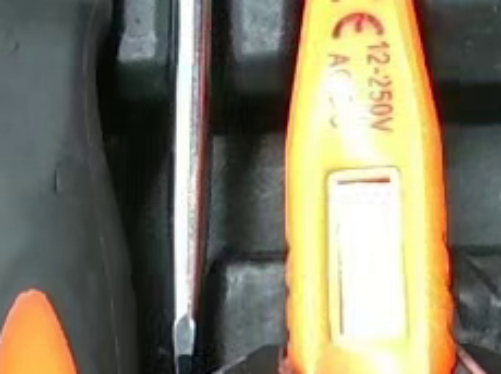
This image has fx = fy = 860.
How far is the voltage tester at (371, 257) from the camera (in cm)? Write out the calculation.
True span ≈ 1.8 cm
Edge pixels: (286, 262), (447, 254)
Apparent span = √((447 - 286)² + (262 - 254)²) = 161 px
Distance from the camera = focal length × true span / apparent span = 860 × 1.8 / 161 = 9.6 cm
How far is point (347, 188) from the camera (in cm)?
9.5
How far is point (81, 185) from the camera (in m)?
0.100
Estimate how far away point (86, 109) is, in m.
0.103
